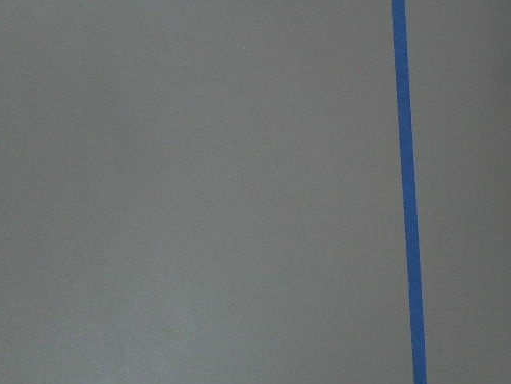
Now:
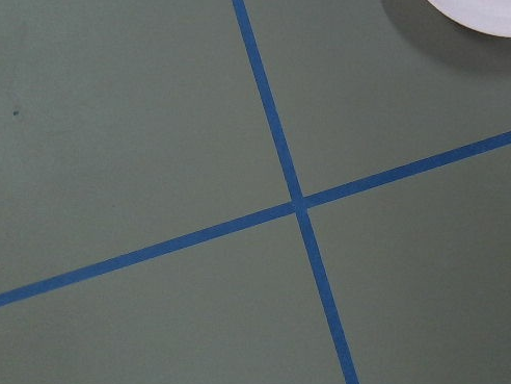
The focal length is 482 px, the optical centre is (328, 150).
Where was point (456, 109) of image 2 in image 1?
out of view
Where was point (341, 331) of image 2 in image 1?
[404, 93]
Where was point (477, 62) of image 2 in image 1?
out of view
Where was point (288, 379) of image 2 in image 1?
[338, 128]
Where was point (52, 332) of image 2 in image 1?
[100, 24]
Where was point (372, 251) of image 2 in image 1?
[459, 18]
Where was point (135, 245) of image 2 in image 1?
out of view
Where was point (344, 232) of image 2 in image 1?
out of view
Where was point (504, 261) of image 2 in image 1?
out of view
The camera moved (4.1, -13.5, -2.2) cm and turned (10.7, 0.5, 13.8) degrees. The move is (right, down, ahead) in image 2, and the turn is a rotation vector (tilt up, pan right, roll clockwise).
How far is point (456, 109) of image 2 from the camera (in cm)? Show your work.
Same point in image 1: out of view, so can't triangulate
Depth by eye: about 41.2 cm
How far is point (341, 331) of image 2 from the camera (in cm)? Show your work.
Same point in image 1: (404, 93)
Lens distortion: small
Corrected for the turn = (404, 93) rotated by (-10.7, -0.5, -13.8) degrees = (394, 167)
Parallax in y = 167 - 331 = -164 px
Pixels from centre = 167 - 150 = 17 px
Depth = (focal length * move down - pixels from centre * move ahead) / parallax = (482 * (-13.5) - 17 * (-2.2)) / (-164) = (-6507 - (-37.4)) / (-164) = -6469.6 / (-164) = 39.4 cm
